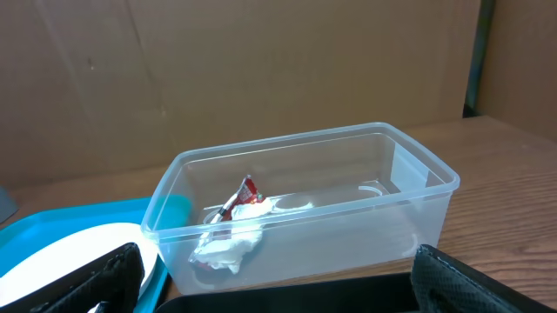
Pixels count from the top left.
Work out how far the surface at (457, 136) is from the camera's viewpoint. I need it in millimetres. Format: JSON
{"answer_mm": 565}
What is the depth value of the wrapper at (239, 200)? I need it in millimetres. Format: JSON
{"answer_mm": 376}
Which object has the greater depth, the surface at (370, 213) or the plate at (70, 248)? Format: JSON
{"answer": "plate at (70, 248)"}
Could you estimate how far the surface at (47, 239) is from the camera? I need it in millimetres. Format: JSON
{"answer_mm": 424}
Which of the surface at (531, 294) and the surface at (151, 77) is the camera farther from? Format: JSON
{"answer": "surface at (151, 77)"}
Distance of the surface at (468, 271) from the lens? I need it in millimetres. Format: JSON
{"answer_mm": 72}
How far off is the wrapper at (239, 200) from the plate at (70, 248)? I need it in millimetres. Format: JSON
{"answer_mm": 233}
